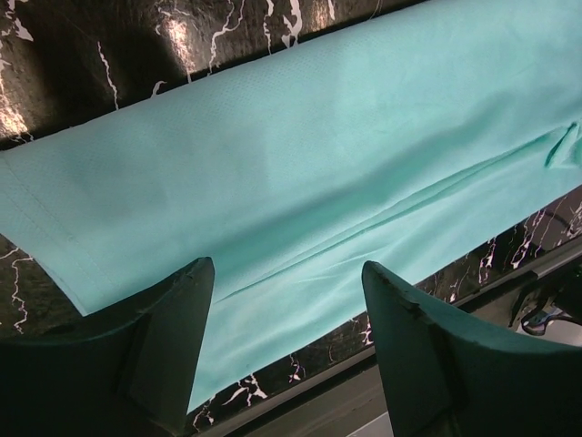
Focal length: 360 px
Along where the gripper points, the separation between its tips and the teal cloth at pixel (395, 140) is 102 millimeters.
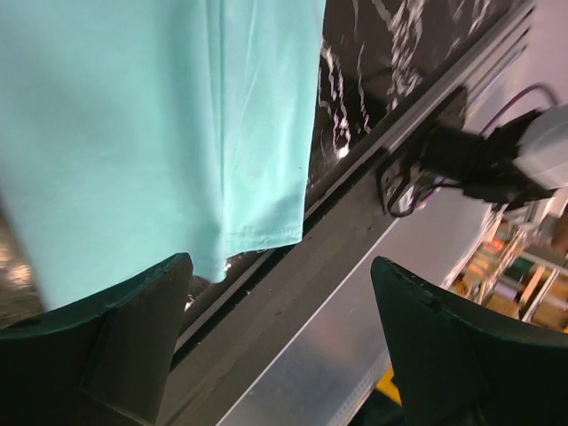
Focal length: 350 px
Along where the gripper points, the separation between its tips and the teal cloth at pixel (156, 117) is 82 millimeters.
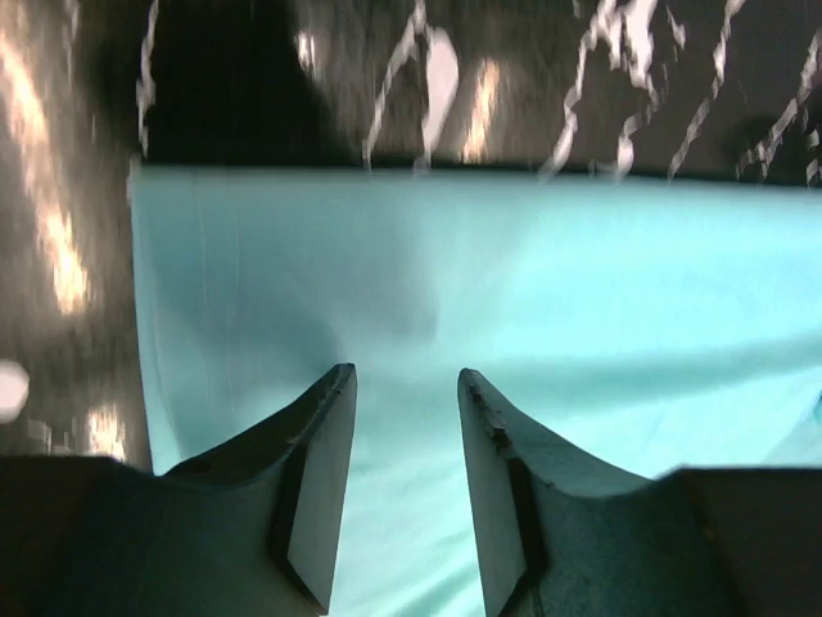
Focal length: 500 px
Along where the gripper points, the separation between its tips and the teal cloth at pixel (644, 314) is 49 millimeters.
